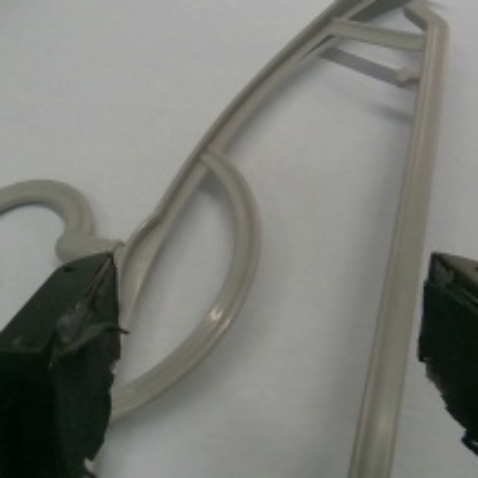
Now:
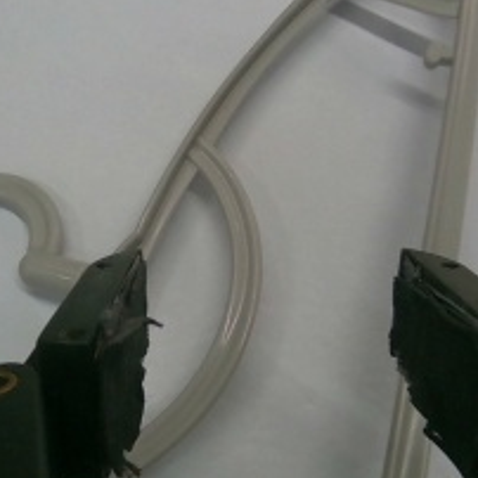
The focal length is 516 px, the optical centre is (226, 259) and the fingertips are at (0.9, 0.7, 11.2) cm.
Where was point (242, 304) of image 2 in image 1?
[238, 280]
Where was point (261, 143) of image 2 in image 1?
[262, 153]
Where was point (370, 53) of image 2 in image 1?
[353, 85]
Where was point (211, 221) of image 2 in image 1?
[219, 211]
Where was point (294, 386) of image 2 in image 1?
[291, 341]
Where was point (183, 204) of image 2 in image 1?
[195, 197]
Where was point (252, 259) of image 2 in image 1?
[251, 240]
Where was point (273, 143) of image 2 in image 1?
[271, 150]
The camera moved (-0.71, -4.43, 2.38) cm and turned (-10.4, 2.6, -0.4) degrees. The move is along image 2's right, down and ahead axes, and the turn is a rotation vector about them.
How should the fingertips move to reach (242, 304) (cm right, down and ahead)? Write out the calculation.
Same point in image 1: (238, 280)
Lens distortion: small
With the camera's turn undone = (238, 280) rotated by (10.4, -2.6, 0.4) degrees = (215, 186)
Shift in y = 186 - 304 = -118 px
Pixels from centre = 186 - 259 = -73 px
Depth = (focal length · move down - pixels from centre · move ahead) / shift = (516 · (-4.43) - (-73) · 2.38) / (-118) = (-2285.88 - (-173.74)) / (-118) = -2112.14 / (-118) = 17.9 cm
Right of the camera = (x - centre x) · depth / focal length = (242 - 226) · 17.9 / 516 = 0.6 cm
Down from the camera = (y - centre y) · depth / focal length = (304 - 259) · 17.9 / 516 = 1.6 cm
Offset = (right, down, depth) - fingertips = (0.6, 1.6, 17.9) - (0.9, 0.7, 11.2) = (-0.3, 0.9, 6.7) cm
Is that point where the fingertips would close? no
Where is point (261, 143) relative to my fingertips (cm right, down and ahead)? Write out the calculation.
Same point in image 1: (262, 153)
Lens distortion: small
With the camera's turn undone = (262, 153) rotated by (10.4, -2.6, 0.4) degrees = (241, 51)
Shift in y = 51 - 143 = -92 px
Pixels from centre = 51 - 259 = -208 px
Depth = (focal length · move down - pixels from centre · move ahead) / shift = (516 · (-4.43) - (-208) · 2.38) / (-92) = (-2285.88 - (-495.04)) / (-92) = -1790.84 / (-92) = 19.5 cm
Right of the camera = (x - centre x) · depth / focal length = (261 - 226) · 19.5 / 516 = 1.3 cm
Down from the camera = (y - centre y) · depth / focal length = (143 - 259) · 19.5 / 516 = -4.4 cm
Offset = (right, down, depth) - fingertips = (1.3, -4.4, 19.5) - (0.9, 0.7, 11.2) = (0.4, -5.1, 8.3) cm
Is that point where the fingertips would close? no
